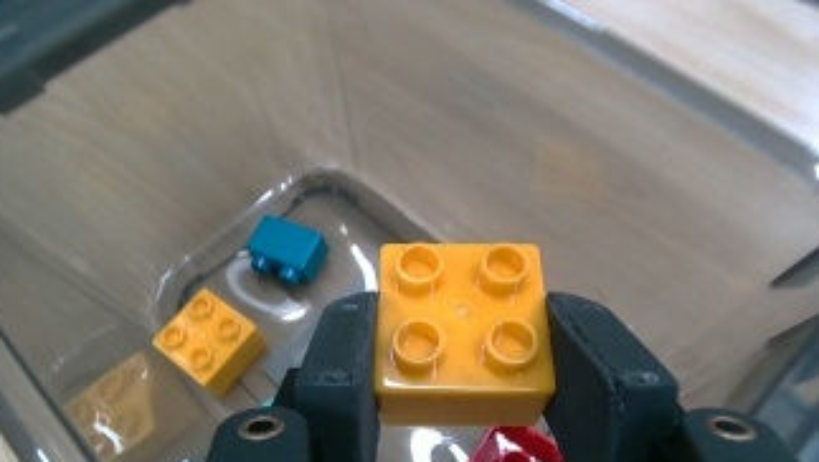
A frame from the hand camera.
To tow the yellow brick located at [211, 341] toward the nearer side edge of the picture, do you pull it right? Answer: No
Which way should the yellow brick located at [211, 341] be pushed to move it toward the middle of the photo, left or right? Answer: Right
